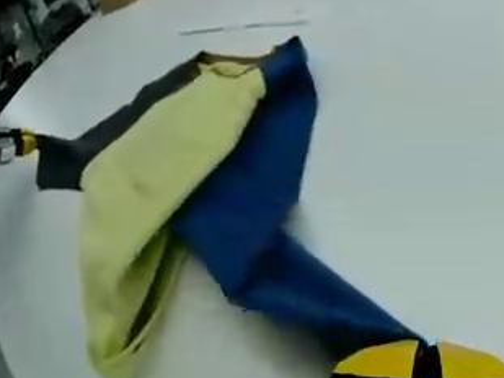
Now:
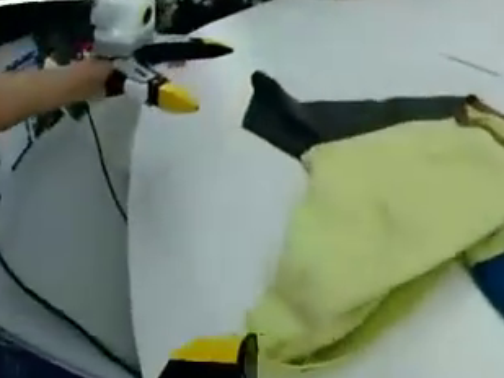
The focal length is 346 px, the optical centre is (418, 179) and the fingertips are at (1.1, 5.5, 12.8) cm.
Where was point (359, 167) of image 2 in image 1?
[117, 163]
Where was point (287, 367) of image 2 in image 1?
[118, 360]
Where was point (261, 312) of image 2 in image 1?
[90, 328]
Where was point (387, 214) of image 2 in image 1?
[139, 188]
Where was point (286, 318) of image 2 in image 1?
[102, 318]
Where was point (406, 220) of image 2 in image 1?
[153, 185]
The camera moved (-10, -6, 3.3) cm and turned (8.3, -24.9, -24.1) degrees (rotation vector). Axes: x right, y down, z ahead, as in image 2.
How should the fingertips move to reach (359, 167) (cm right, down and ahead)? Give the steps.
Match in image 1: (117, 163)
Lens distortion: too large to triangulate
Depth by eye ~ 35.3 cm
Right of the camera = (x - centre x) * depth / focal length = (359 - 418) * 35.3 / 346 = -6.0 cm
Down from the camera = (y - centre y) * depth / focal length = (167 - 179) * 35.3 / 346 = -1.2 cm
From the fingertips = (right, down, depth) - fingertips = (-6.0, -1.2, 35.3) - (1.1, 5.5, 12.8) = (-7.1, -6.7, 22.5) cm
Between the fingers? no
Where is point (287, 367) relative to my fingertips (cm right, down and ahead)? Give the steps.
Match in image 1: (118, 360)
Lens distortion: too large to triangulate
Depth by eye ~ 19.9 cm
Right of the camera ~ -8.9 cm
Down from the camera ~ 12.9 cm
From the fingertips = (right, down, depth) - fingertips = (-8.9, 12.9, 19.9) - (1.1, 5.5, 12.8) = (-10.0, 7.4, 7.1) cm
Between the fingers? no
